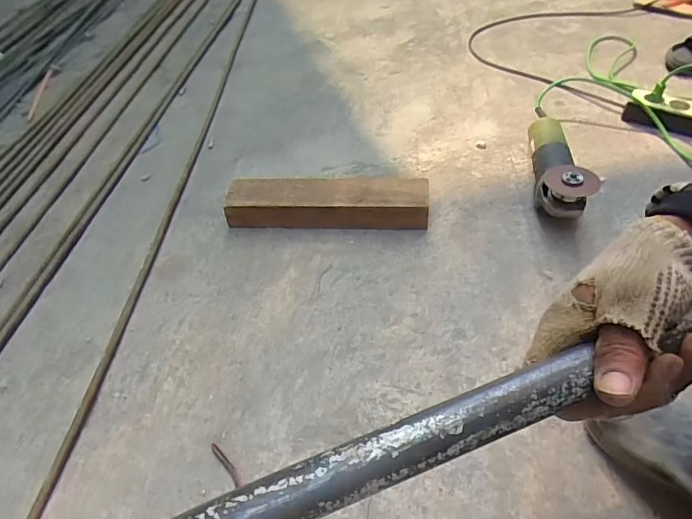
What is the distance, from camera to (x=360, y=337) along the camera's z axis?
0.642 metres

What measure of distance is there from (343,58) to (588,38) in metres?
0.607

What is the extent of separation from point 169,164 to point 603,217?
816 mm

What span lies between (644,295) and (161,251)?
0.707 m

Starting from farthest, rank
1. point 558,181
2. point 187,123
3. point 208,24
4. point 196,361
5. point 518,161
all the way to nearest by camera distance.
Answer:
point 208,24 > point 187,123 > point 518,161 > point 558,181 > point 196,361

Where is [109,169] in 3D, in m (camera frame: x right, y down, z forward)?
(-0.488, -0.187, 0.935)

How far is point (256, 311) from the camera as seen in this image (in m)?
0.683

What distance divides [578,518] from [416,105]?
0.818 metres

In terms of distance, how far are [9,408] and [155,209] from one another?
0.380m

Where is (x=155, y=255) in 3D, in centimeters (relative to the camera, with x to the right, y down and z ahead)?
(-32.0, -0.7, 76.2)

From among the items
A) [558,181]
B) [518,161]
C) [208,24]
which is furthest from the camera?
[208,24]

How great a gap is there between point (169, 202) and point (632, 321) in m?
0.772

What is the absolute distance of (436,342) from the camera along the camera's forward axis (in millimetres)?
628

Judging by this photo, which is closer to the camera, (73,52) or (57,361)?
(57,361)

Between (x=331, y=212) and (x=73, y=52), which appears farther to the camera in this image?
(x=73, y=52)

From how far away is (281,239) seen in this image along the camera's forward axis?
780 millimetres

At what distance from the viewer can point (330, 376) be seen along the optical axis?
0.606 metres

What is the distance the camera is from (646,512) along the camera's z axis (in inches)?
18.85

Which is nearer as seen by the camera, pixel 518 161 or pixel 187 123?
pixel 518 161

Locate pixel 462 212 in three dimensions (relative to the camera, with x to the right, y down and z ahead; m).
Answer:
(0.206, -0.083, 0.798)

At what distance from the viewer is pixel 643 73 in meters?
1.058

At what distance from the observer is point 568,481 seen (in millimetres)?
501

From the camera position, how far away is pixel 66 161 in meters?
0.965
